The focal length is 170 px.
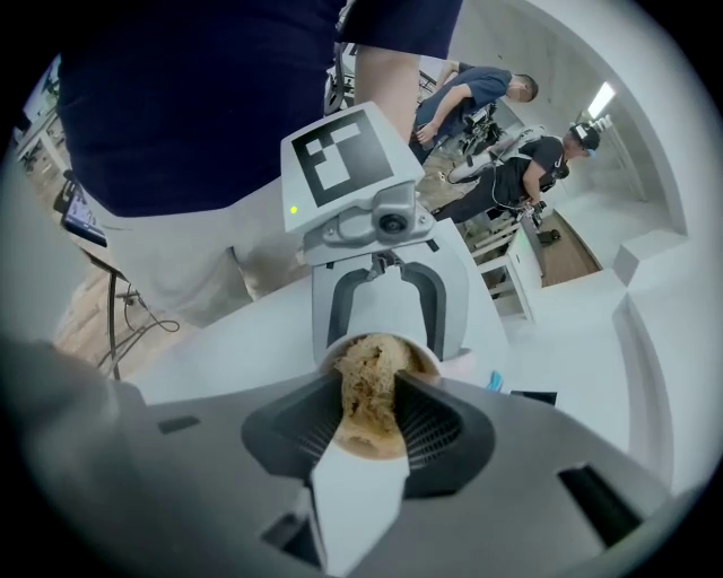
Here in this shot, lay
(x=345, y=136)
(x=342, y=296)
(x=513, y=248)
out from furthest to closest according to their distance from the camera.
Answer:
1. (x=513, y=248)
2. (x=342, y=296)
3. (x=345, y=136)

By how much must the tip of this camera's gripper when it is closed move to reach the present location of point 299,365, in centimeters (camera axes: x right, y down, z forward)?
(-10.0, 7.2, 14.1)

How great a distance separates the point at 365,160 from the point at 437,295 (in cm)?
9.9

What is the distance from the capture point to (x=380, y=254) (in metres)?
0.124

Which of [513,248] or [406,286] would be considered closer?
[406,286]

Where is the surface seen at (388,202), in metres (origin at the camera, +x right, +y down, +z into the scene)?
(0.012, -0.049, 0.092)

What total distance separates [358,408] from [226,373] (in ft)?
0.749

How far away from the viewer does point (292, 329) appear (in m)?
0.256

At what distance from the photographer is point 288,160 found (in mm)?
90

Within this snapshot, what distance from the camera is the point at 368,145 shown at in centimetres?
8.3

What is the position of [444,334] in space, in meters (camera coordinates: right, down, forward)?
(0.053, 0.033, 0.109)

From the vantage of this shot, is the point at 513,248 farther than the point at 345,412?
Yes

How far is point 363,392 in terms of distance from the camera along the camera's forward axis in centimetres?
10.0

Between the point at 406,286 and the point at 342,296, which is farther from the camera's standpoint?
the point at 406,286

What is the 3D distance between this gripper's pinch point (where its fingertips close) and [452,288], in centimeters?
8.3

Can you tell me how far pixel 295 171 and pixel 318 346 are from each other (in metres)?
0.123

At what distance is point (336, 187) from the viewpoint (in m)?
0.092

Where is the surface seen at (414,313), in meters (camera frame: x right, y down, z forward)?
(0.107, 0.060, 0.377)

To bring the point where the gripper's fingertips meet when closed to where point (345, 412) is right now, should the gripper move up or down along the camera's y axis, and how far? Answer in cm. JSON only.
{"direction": "down", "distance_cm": 3.4}

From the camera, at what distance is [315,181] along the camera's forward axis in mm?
91

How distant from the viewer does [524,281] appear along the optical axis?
35.54 inches

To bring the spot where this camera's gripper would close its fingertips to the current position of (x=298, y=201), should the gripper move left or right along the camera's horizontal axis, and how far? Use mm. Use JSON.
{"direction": "left", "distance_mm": 36}

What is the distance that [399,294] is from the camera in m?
0.371

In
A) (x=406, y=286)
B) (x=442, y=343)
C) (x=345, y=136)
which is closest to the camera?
(x=345, y=136)

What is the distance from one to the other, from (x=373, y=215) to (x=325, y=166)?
42mm

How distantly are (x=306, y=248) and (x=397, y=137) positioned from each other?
3.91 inches

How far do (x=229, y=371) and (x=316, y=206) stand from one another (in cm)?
26.6
